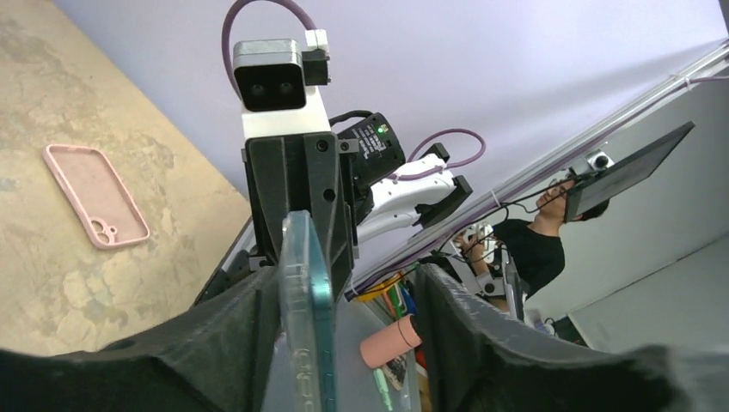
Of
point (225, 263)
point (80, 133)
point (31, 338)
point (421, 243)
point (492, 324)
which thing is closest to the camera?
point (492, 324)

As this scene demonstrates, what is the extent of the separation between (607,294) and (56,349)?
3534 mm

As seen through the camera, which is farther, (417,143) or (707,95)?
(707,95)

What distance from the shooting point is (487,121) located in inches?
29.11

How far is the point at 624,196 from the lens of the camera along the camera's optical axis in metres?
2.62

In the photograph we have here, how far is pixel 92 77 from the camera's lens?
1.964 feet

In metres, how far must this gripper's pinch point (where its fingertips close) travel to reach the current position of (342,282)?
0.10

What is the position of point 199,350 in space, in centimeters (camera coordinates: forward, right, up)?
(7.2, -3.3, -2.8)

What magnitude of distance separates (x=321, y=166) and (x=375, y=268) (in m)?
0.67

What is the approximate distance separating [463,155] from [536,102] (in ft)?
0.56

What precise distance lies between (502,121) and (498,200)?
0.537 feet

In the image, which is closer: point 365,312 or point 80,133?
point 80,133

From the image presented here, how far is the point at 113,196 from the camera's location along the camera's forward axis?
1.638ft

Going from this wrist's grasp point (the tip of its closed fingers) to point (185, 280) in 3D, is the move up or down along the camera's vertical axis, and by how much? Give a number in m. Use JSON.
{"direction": "down", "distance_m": 0.076}

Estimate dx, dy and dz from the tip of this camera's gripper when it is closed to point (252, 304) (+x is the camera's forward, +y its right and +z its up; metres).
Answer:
(-0.043, -0.026, -0.002)

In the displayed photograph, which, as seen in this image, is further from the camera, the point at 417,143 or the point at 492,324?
the point at 417,143

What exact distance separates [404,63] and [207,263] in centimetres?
49.3

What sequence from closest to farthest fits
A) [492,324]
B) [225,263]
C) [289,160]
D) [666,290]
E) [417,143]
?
1. [492,324]
2. [289,160]
3. [225,263]
4. [417,143]
5. [666,290]

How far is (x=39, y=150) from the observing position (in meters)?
0.45

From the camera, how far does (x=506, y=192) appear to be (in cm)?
78.0

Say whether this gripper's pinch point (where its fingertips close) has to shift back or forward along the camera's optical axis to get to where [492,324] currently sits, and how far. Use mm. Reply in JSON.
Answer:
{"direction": "back", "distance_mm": 64}

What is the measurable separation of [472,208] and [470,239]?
10.4 cm

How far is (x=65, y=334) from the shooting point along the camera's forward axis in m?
0.36

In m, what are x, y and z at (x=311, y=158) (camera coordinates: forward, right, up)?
(0.232, -0.037, 0.032)

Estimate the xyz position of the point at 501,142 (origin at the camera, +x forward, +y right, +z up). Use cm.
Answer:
(75.9, 27.1, 13.9)

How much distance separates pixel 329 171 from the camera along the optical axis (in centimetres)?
23.2

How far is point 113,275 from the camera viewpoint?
438mm
